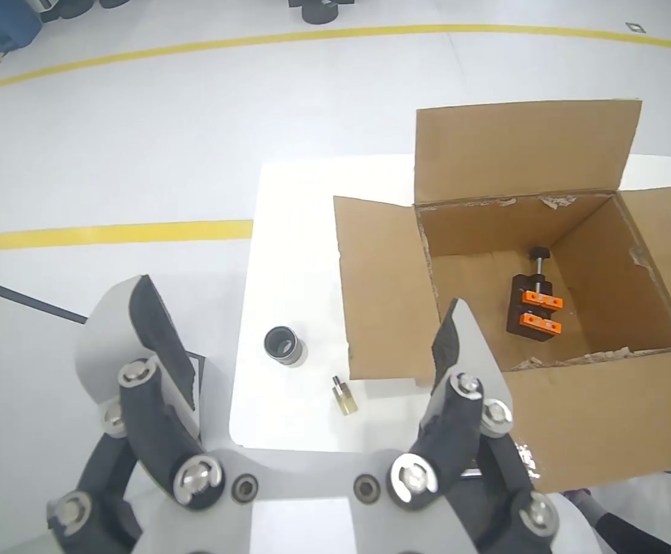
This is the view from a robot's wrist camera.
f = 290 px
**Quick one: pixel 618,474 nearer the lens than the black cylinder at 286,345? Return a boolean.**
true

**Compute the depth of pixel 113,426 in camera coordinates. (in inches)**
3.0

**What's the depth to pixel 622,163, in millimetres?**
405

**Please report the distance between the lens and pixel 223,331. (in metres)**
1.117

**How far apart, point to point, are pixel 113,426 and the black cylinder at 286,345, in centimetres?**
38.1

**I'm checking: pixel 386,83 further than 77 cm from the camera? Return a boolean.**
true

